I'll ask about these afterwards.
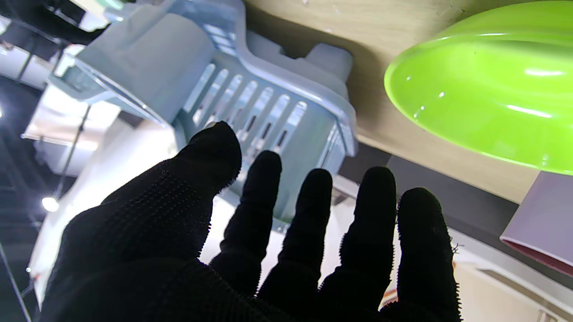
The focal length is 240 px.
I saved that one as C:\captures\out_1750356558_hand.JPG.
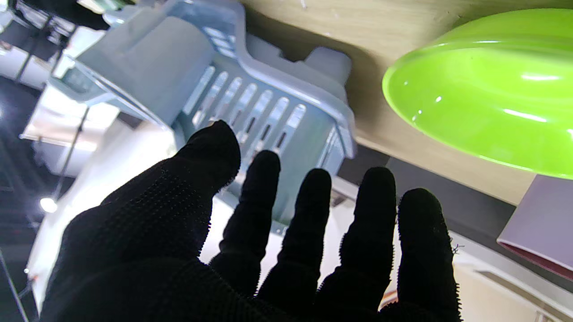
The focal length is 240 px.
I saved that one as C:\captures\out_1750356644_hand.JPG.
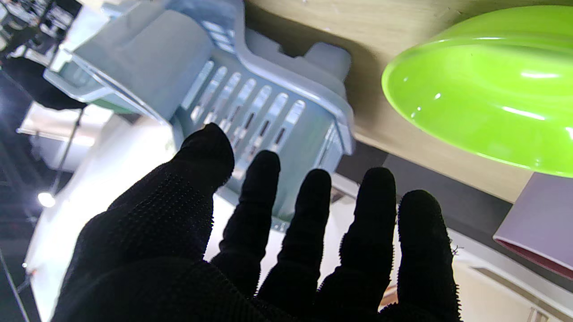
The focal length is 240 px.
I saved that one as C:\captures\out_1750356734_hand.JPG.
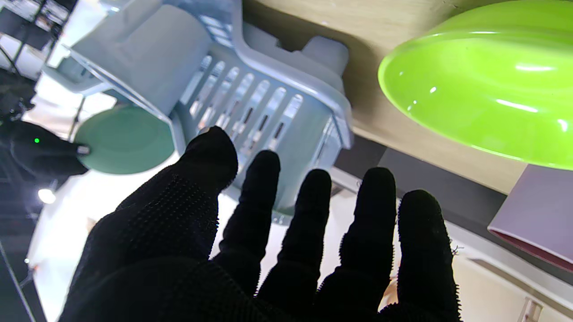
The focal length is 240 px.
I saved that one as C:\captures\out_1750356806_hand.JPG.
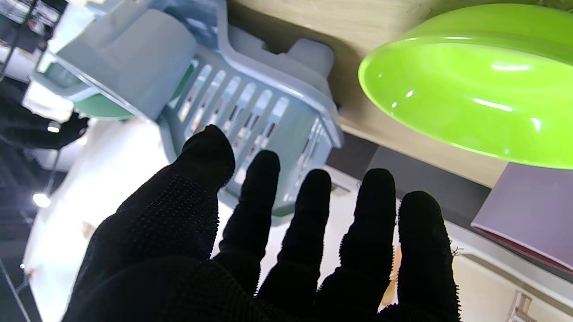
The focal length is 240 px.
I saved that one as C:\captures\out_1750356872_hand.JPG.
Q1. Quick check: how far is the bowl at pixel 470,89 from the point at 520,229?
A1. Roughly 4.5 in in a straight line.

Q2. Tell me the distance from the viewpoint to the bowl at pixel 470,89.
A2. Depth: 7.5 in.

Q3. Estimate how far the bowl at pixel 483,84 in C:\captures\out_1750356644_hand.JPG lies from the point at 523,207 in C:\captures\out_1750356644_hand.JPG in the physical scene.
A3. Somewhere around 4.2 in.

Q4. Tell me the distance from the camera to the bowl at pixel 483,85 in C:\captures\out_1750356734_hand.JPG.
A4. The bowl at pixel 483,85 in C:\captures\out_1750356734_hand.JPG sits about 7.1 in away.

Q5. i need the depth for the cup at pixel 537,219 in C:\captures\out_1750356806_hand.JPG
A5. 7.2 in.

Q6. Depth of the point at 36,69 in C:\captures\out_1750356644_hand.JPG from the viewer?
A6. Somewhere near 108.2 in.

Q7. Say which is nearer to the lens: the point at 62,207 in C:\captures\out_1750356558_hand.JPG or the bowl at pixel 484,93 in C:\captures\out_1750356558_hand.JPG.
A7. The closer one is the bowl at pixel 484,93 in C:\captures\out_1750356558_hand.JPG.

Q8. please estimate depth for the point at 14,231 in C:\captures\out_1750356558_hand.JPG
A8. About 110.9 in from the camera.

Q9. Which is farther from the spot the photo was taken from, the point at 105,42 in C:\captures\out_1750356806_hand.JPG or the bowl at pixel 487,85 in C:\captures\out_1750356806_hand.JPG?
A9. The point at 105,42 in C:\captures\out_1750356806_hand.JPG is the farther one.

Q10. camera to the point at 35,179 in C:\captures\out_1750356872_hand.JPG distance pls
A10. Roughly 134.5 in.

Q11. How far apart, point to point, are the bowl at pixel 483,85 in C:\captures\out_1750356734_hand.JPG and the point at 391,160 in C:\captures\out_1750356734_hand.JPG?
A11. I get 16.5 in.

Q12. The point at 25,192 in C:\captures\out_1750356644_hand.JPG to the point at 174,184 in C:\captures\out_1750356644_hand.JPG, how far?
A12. Roughly 182.1 in in a straight line.

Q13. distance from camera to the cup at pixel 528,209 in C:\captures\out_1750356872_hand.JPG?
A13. Looks like 7.2 in.

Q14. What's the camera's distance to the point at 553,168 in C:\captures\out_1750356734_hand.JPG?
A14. I'd estimate 6.6 in.

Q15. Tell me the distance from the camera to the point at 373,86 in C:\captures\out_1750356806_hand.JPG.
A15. Approximately 12.3 in.

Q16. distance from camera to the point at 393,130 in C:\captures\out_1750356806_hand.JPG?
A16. Approximately 17.2 in.

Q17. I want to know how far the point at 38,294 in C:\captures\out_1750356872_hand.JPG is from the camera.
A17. About 40.2 in.

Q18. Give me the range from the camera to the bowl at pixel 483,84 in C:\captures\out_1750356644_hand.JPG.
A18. About 7.1 in.

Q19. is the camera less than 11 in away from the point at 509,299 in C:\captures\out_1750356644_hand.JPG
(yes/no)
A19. No

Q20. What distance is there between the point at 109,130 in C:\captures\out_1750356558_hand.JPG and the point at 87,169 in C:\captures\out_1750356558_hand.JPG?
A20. About 7.8 in, straight-line.

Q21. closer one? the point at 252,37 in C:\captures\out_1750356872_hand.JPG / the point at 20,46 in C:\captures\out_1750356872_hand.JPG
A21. Looks like the point at 252,37 in C:\captures\out_1750356872_hand.JPG.

